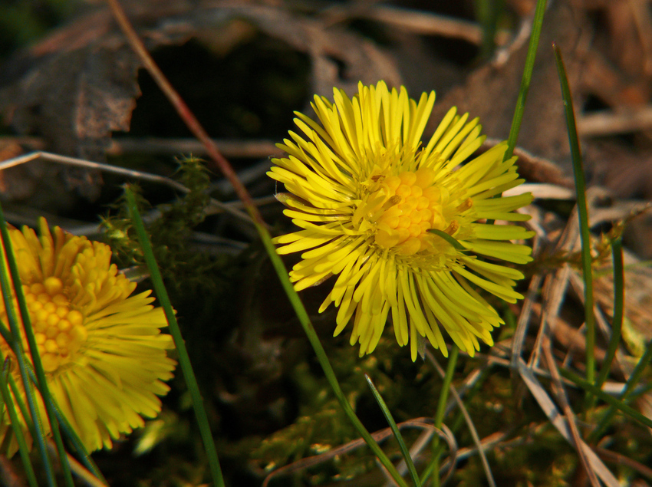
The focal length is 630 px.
**Please report the distance between the lens and the yellow flower at <399, 219>. A rough figure will do.**
57 mm or so.

**Work out how far the green stem at <582, 218> is from the camera's viewpoint. A rough figure will do.**
Somewhere near 61 mm.

**open gripper how much for the yellow flower at <399, 219>? A rough figure will do.**
Best guess: 28 mm.

